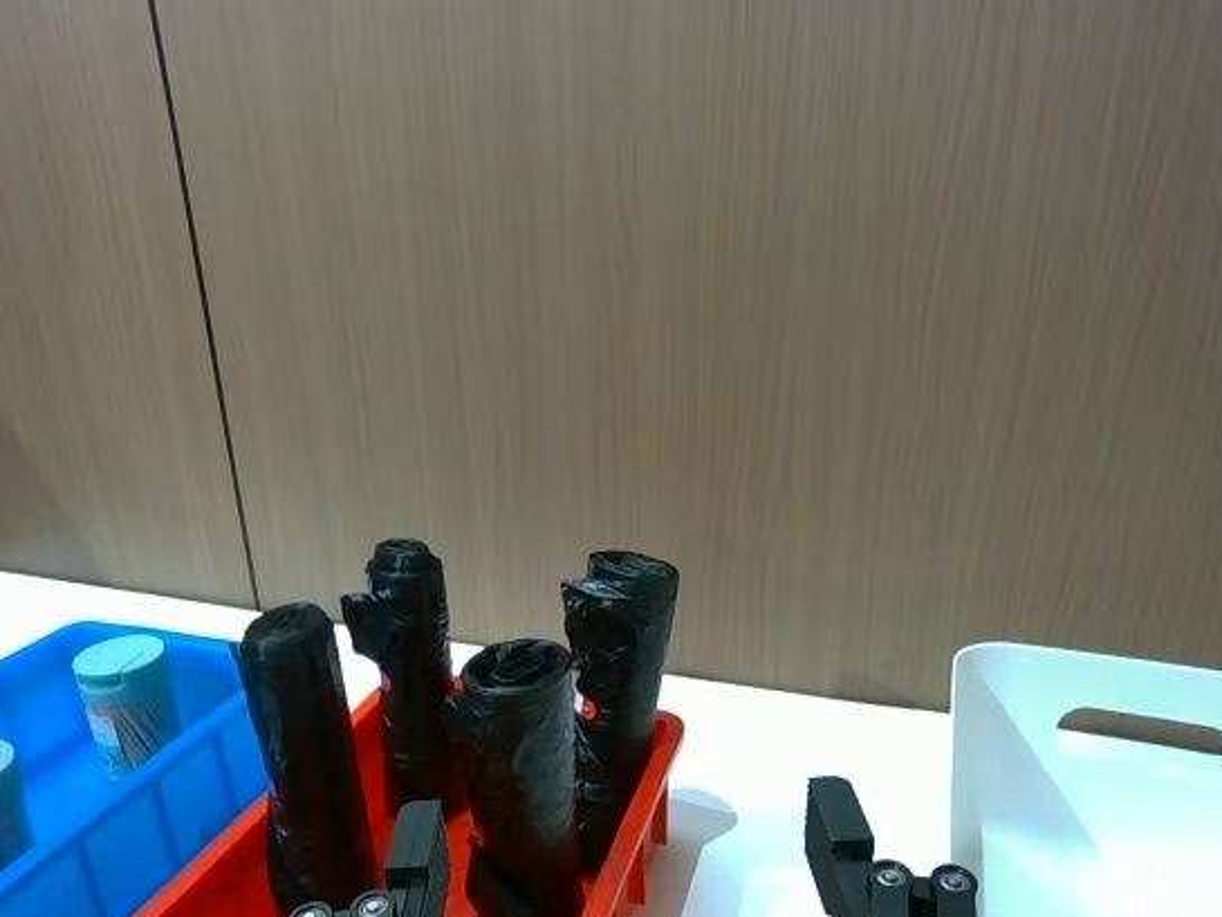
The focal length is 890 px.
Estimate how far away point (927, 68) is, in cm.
47.7
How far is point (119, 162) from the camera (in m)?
0.65
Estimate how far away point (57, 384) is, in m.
0.74
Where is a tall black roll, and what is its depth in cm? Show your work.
Location: (512, 716)
Endpoints: (476, 825), (572, 820)
Apparent size = sqrt((572 - 476)**2 + (825 - 820)**2) = 96 px
Actual size ~ 3.9 cm
Distance from the camera = focal length * actual size / apparent size = 890 * 3.9 / 96 = 36.2 cm
